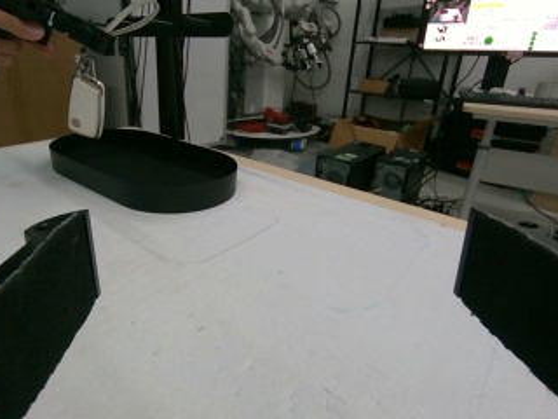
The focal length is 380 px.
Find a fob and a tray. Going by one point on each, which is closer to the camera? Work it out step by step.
Fob: pixel (84, 105), depth: about 41.8 cm
Tray: pixel (145, 170), depth: about 52.5 cm
Comparison: 41.8 < 52.5
Closer: fob
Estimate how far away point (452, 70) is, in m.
2.790
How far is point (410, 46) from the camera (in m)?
2.766
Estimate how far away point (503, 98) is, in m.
1.290
